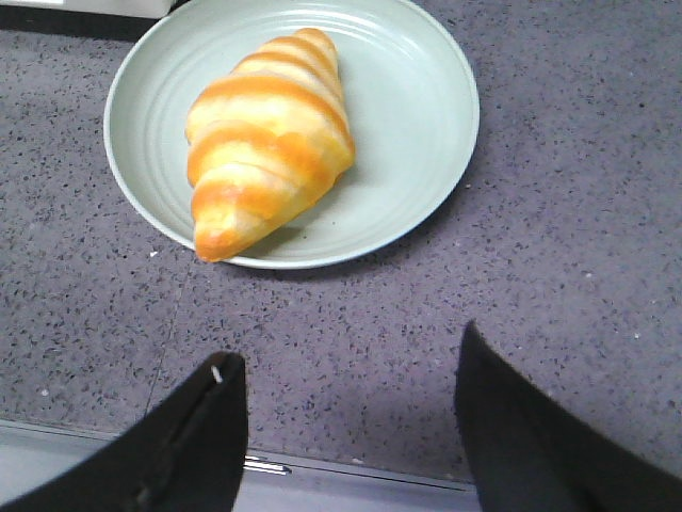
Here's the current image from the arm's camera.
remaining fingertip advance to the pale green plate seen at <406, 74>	234 mm
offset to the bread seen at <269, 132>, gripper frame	left 35 mm / up 35 mm / forward 138 mm
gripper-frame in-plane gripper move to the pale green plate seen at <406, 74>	right 37 mm / up 55 mm
